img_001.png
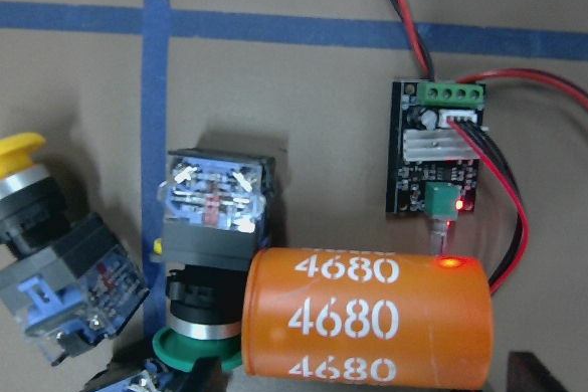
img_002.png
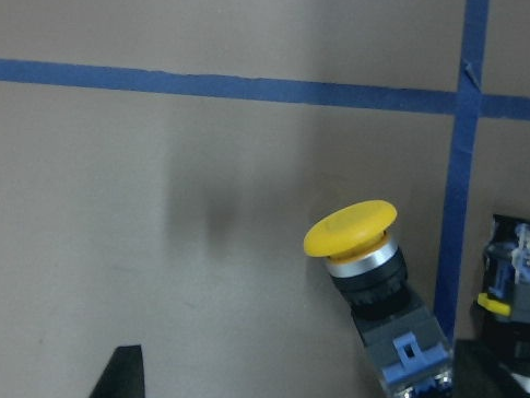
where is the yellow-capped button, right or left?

right

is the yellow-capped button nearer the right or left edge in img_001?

left

